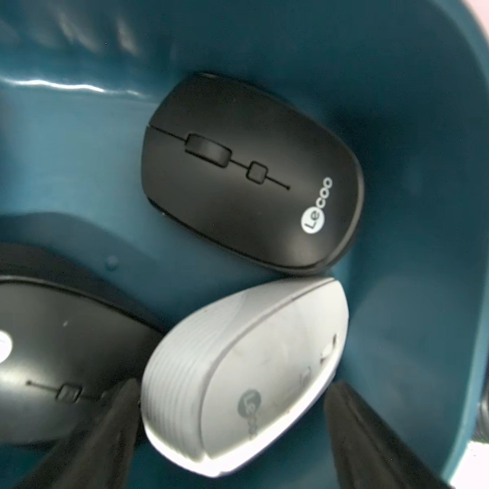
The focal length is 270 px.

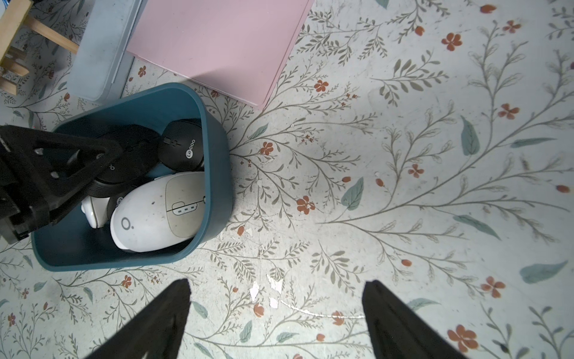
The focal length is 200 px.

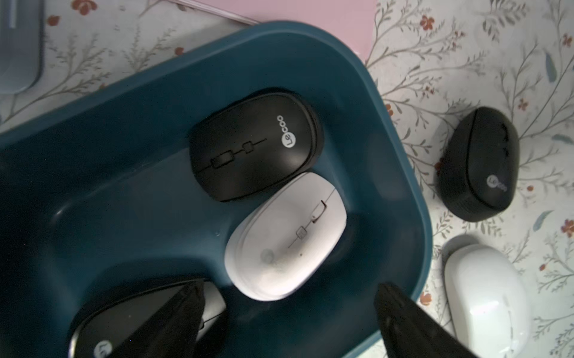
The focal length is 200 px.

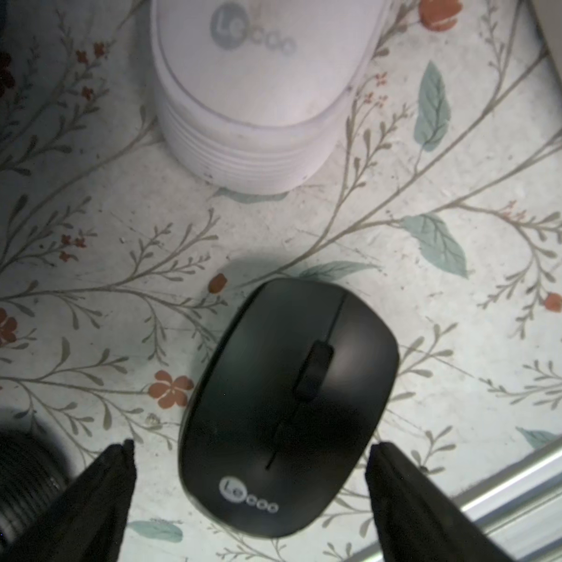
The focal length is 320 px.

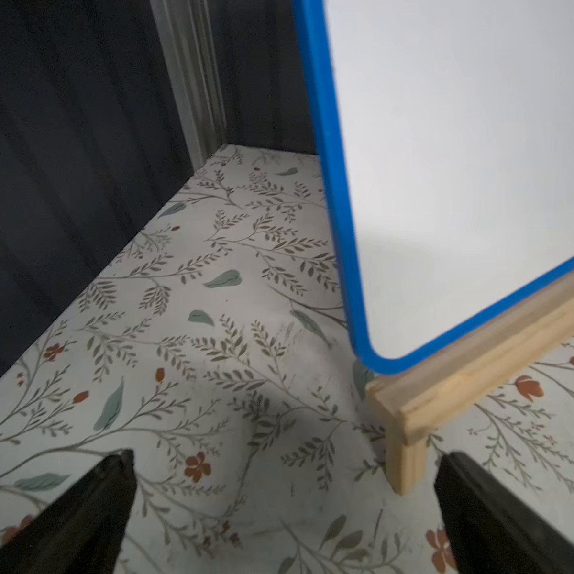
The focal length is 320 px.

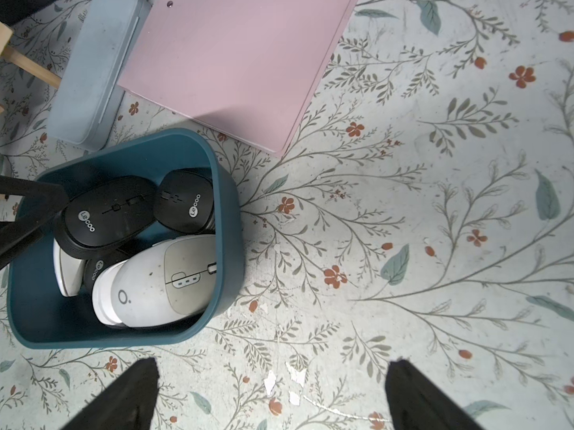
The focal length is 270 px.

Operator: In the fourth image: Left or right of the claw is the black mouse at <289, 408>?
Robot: Right
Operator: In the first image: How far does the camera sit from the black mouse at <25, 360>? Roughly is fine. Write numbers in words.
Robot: Nine centimetres
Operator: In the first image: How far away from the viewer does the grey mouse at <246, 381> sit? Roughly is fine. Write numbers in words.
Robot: Nine centimetres
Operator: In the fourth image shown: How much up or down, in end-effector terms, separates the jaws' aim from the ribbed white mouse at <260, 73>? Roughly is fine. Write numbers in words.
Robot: Up ten centimetres
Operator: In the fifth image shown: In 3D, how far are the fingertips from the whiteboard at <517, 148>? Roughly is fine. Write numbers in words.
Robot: Twelve centimetres
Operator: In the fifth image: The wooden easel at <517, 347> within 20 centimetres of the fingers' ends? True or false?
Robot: True
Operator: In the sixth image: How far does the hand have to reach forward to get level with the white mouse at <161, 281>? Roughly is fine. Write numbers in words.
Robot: Ten centimetres
